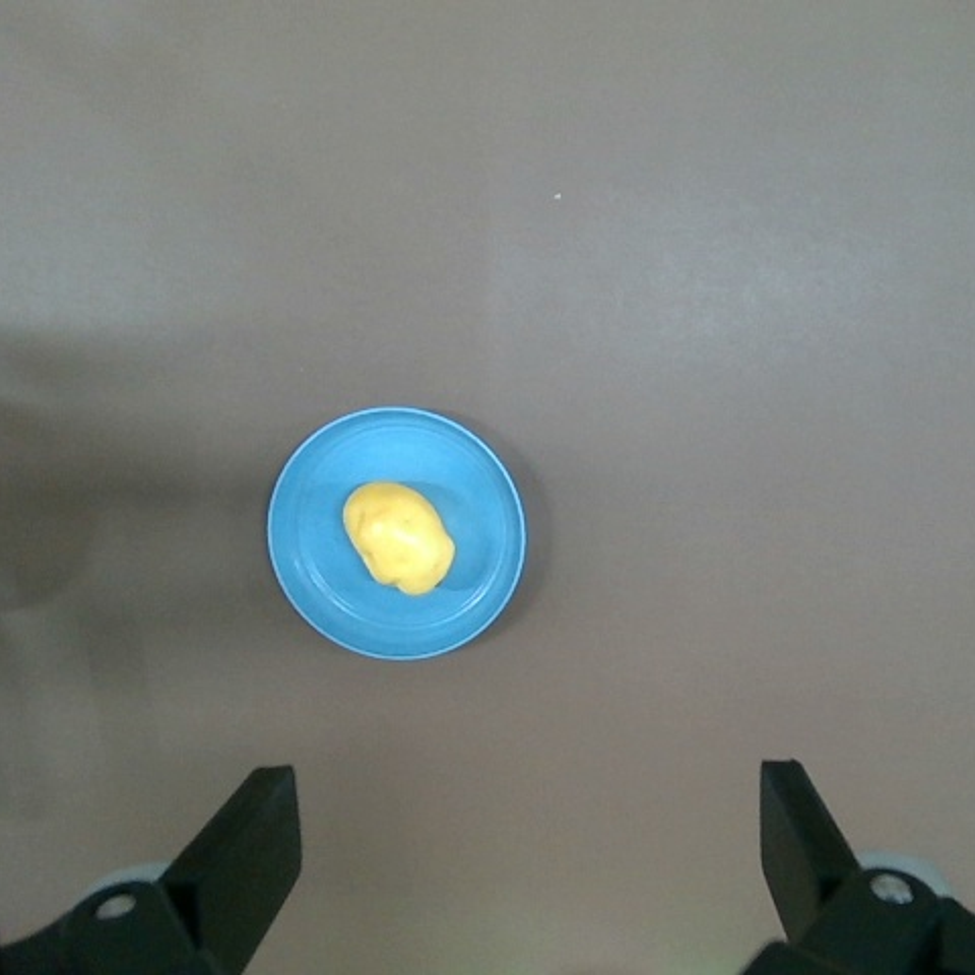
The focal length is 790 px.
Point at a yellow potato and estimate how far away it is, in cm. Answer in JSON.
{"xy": [403, 543], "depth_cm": 57.2}
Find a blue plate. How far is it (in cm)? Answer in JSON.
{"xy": [403, 445], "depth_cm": 60.8}
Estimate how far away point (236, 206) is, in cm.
58.4
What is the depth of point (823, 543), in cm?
62.4
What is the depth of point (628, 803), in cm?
66.2
